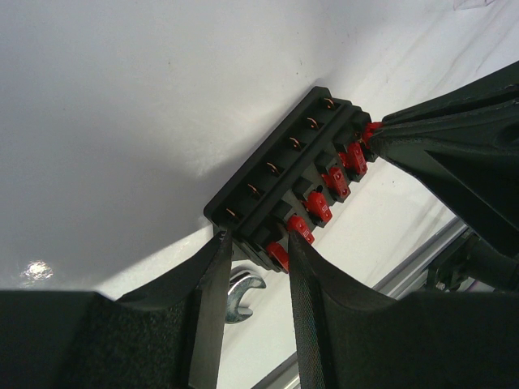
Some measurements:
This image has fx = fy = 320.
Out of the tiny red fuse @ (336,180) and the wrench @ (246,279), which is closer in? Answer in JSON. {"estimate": "tiny red fuse"}
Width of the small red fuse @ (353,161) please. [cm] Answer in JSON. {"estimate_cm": 1.1}
